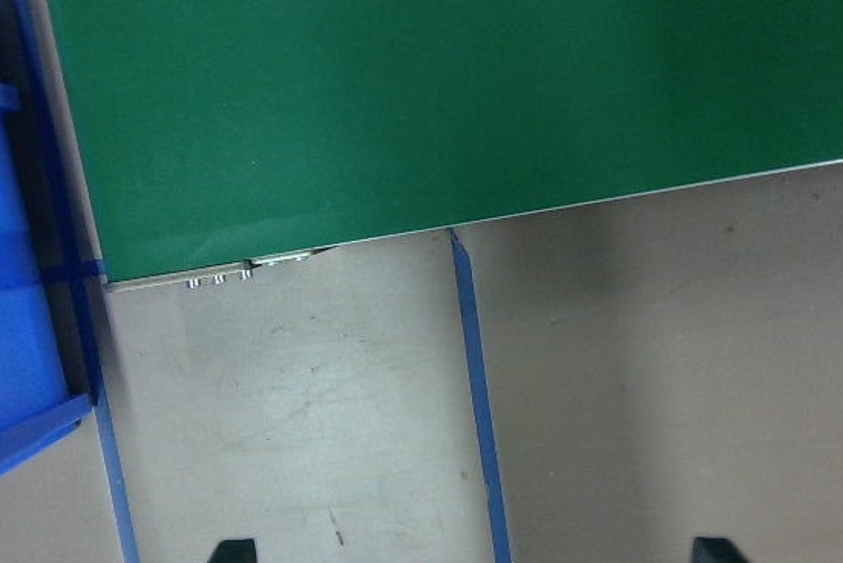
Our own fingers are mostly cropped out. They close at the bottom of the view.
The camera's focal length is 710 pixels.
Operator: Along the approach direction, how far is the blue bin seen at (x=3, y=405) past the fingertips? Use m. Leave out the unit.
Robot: 0.22
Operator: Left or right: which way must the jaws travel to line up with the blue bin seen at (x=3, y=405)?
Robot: left
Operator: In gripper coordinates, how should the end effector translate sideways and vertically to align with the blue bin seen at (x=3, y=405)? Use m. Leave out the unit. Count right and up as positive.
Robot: [-0.24, -0.03]
